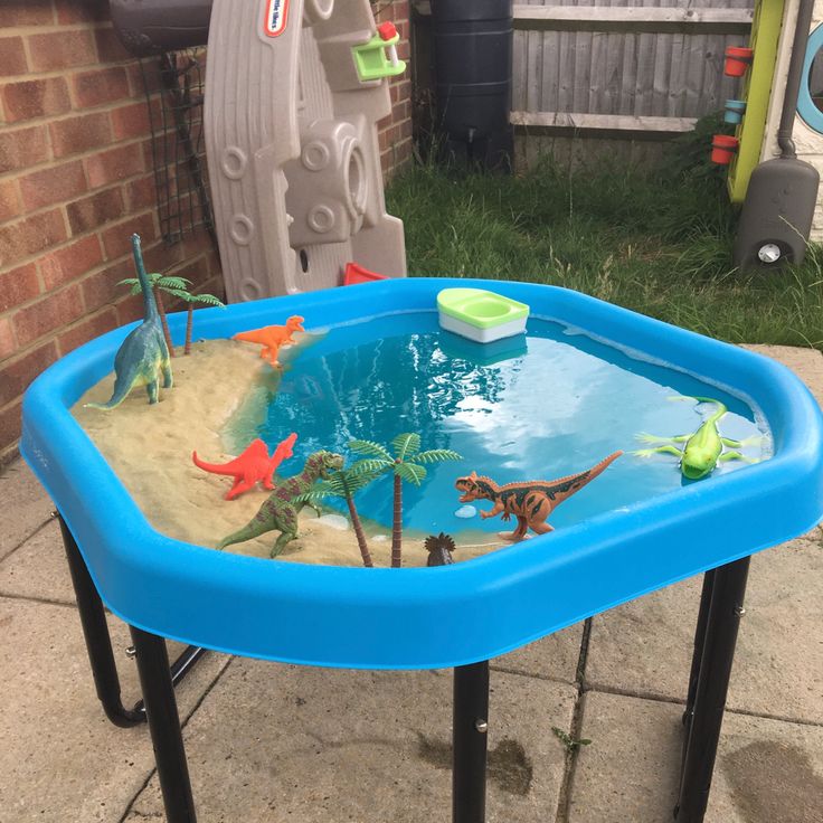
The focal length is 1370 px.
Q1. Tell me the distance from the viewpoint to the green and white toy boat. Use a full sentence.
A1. The green and white toy boat sits about 215 cm away.

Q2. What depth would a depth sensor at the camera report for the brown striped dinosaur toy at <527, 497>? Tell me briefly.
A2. 147 cm.

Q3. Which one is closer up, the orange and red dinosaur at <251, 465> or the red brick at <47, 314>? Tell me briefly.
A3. The orange and red dinosaur, it seems.

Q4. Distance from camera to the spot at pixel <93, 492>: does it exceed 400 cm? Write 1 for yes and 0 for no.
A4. 0

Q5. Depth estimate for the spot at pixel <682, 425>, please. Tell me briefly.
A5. Depth: 179 cm.

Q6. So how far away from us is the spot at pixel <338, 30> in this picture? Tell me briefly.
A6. It's about 265 cm away.

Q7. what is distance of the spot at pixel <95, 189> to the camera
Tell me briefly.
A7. 262 cm.

